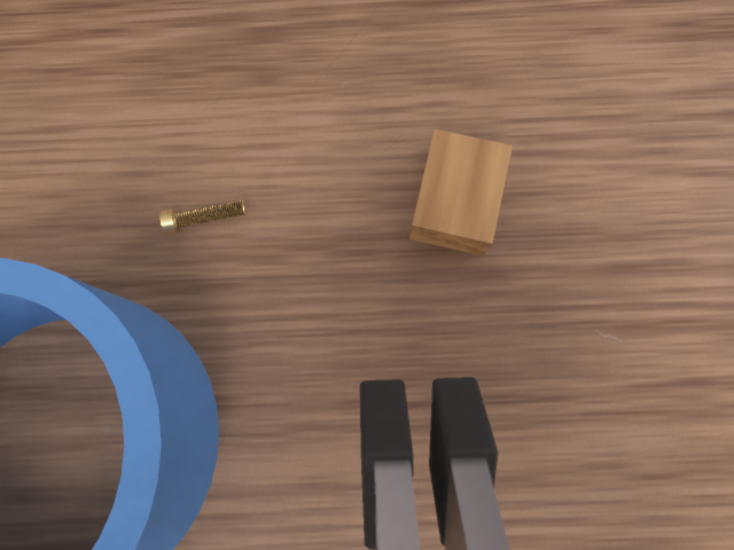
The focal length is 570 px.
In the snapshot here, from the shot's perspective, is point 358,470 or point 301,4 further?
point 301,4

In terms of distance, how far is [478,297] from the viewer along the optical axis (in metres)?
0.183

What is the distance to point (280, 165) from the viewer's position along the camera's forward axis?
19.3 centimetres

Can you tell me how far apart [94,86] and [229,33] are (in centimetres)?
5.1

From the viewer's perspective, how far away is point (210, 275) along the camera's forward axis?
0.610 feet

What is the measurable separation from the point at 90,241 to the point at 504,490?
153 millimetres

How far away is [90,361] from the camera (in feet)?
0.593

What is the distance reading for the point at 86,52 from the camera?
0.667 feet

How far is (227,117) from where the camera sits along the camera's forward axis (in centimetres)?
19.7

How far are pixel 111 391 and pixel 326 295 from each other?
7.3 centimetres

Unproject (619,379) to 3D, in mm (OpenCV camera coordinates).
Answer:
(78, 32, 177)

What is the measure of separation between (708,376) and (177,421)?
156 millimetres

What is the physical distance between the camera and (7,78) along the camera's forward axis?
20.2 cm

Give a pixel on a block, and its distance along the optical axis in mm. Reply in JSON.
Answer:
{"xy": [461, 193], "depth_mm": 174}

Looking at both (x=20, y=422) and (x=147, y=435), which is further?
(x=20, y=422)

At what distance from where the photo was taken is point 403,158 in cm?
19.3

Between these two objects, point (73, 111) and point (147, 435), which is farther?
point (73, 111)

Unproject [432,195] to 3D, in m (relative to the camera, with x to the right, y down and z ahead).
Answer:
(0.020, -0.024, 0.174)

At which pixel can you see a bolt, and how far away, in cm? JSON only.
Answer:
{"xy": [198, 215], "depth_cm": 18.4}
